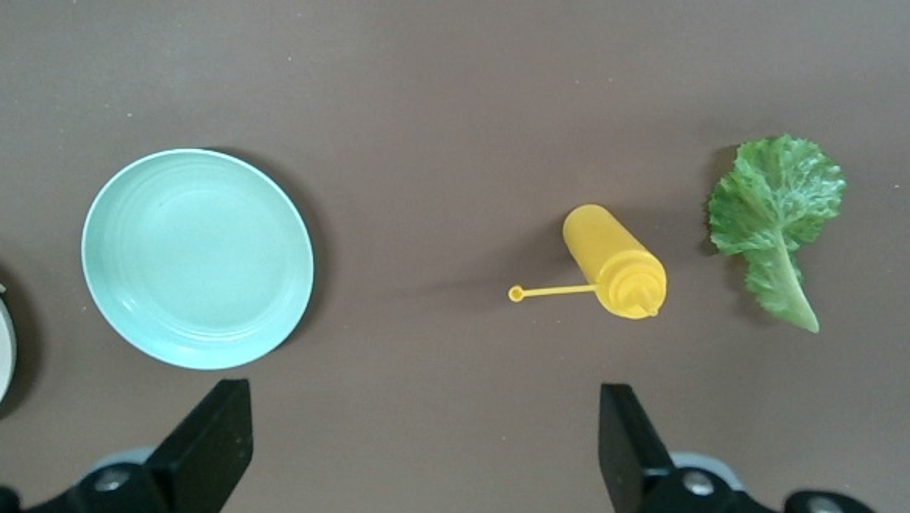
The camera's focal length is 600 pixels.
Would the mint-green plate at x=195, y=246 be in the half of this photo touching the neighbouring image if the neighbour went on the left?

Yes.

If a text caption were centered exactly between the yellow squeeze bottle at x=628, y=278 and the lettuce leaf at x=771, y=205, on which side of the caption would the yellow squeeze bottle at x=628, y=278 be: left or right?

Left.

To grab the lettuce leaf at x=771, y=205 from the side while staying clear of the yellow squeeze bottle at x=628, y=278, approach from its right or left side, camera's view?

Right.

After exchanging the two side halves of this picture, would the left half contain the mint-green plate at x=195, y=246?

No.

